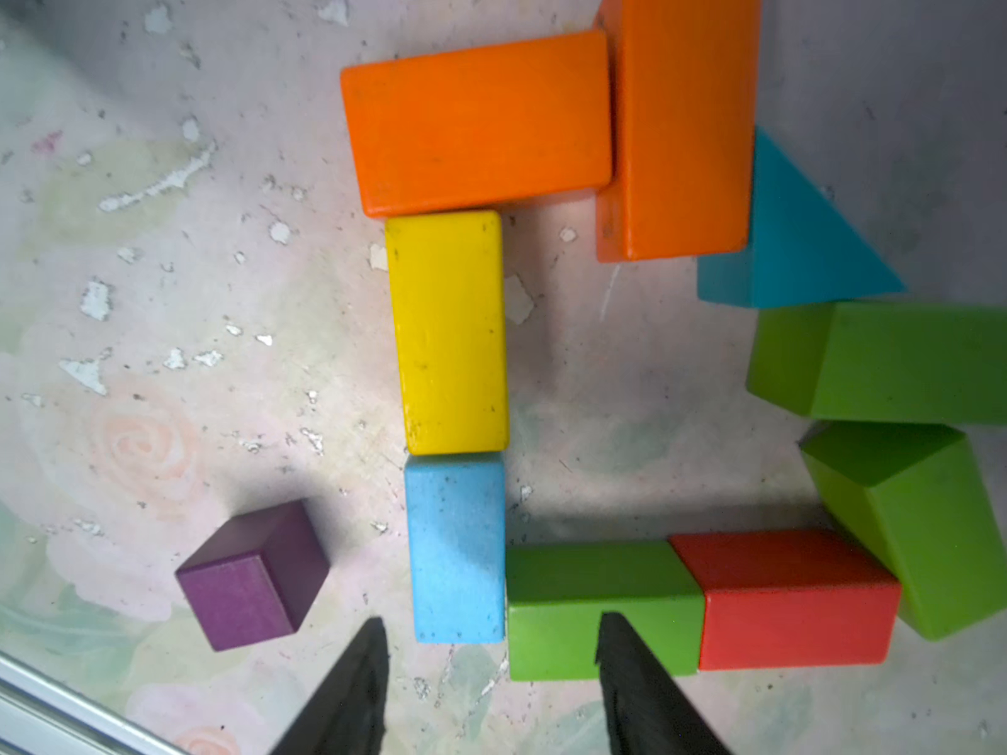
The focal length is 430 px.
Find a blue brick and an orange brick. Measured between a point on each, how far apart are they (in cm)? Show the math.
Blue brick: pixel (457, 549), depth ≈ 12.5 cm
Orange brick: pixel (476, 124), depth ≈ 9.7 cm
Difference across the image ≈ 10.0 cm
Depth difference = 12.5 − 9.7 = 2.8 cm
Distance = √(difference across the image² + depth difference²) = √(10.0² + 2.8²) = 10.4 cm
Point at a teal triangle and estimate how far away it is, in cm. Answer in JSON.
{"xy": [790, 241], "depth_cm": 10.2}
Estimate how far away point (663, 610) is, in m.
0.13
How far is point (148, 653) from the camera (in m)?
0.17
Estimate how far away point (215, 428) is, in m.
0.14
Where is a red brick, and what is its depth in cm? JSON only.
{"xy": [790, 598], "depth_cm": 12.9}
